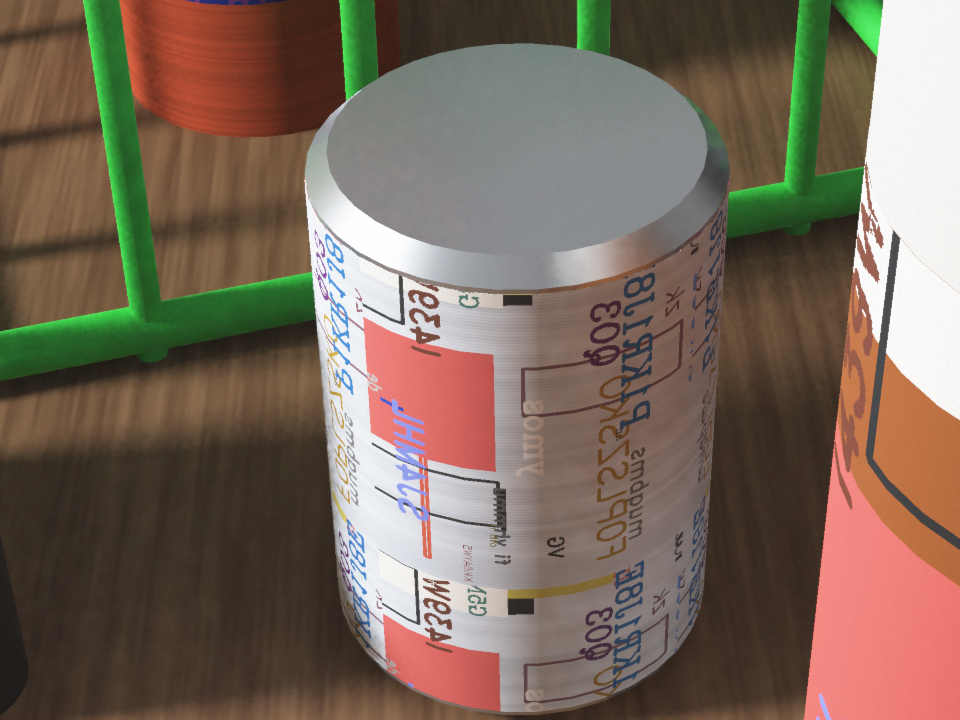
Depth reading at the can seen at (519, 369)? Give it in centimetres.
36.7

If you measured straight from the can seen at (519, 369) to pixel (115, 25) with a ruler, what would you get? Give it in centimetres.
14.1

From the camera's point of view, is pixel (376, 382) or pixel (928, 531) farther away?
pixel (376, 382)

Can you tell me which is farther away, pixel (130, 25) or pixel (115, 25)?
pixel (130, 25)

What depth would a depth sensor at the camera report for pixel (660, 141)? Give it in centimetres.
38.2

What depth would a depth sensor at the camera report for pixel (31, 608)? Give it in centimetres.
45.2

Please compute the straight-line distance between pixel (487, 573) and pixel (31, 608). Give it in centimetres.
10.8

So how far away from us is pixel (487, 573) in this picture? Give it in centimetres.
39.8

